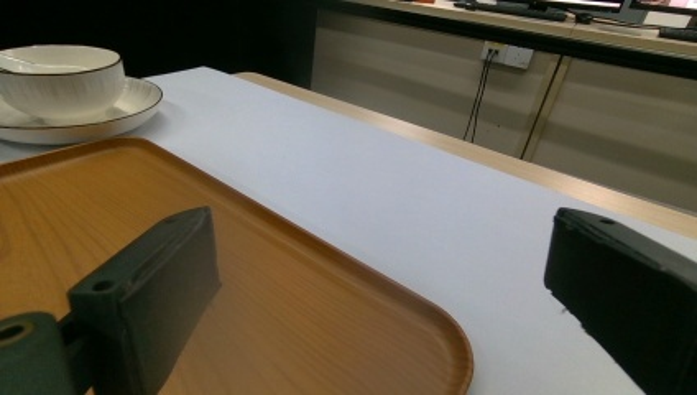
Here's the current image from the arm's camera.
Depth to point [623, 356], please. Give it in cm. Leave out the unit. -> 7.1
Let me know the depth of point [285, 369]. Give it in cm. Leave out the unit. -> 17.8
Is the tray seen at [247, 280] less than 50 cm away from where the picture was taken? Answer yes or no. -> yes
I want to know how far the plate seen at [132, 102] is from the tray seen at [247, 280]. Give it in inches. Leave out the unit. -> 13.1
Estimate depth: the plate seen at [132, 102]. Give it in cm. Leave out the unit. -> 43.3
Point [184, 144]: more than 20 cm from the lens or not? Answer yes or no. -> yes
